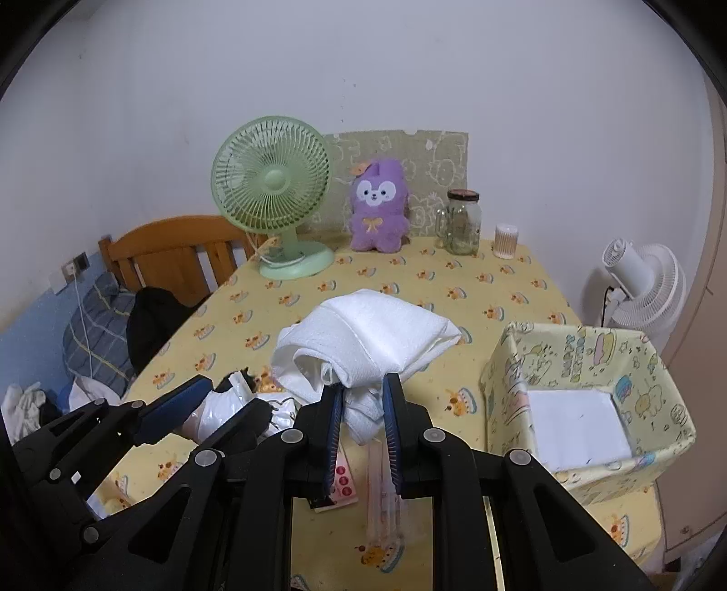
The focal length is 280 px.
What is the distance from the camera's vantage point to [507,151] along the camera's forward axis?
1.751 ft

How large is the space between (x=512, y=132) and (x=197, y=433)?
0.774 meters

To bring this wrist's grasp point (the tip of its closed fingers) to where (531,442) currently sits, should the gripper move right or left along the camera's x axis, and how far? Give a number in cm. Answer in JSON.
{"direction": "right", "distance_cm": 10.5}

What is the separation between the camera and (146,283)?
94.6cm

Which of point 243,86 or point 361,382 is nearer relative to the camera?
point 361,382

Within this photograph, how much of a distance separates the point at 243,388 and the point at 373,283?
39.7 cm

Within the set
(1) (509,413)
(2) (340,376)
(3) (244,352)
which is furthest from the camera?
(3) (244,352)

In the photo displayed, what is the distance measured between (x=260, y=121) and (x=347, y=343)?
0.426 meters

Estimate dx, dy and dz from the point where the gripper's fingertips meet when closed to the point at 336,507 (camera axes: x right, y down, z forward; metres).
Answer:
(-0.023, 0.132, 0.069)

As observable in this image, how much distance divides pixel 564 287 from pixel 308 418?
2.916 ft

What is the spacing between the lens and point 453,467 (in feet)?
0.206

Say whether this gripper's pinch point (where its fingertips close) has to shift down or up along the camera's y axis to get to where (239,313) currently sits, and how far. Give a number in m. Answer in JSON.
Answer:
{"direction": "up", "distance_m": 0.034}

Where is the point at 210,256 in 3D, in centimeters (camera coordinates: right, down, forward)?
(-50.2, -18.5, 82.1)

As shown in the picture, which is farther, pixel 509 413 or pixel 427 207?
pixel 427 207

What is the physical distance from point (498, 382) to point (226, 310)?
45.8cm

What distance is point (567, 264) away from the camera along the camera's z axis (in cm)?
65.3

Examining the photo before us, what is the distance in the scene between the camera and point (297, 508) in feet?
0.651

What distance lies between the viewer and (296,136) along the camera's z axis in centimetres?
39.3

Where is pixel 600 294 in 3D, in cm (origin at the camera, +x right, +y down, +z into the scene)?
(78.3, -5.8, 67.1)

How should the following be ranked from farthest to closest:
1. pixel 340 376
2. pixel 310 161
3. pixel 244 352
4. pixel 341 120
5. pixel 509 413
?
pixel 341 120 > pixel 310 161 > pixel 244 352 > pixel 509 413 > pixel 340 376

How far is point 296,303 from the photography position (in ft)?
1.577

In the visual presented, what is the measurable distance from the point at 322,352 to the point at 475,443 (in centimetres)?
21.0

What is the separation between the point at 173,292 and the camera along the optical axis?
0.925m

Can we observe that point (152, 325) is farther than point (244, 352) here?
Yes

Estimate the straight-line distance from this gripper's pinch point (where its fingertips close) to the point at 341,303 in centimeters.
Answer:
4.5

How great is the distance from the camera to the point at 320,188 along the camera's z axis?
18.60 inches

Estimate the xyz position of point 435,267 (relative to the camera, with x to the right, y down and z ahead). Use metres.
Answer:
(0.149, -0.089, 0.550)
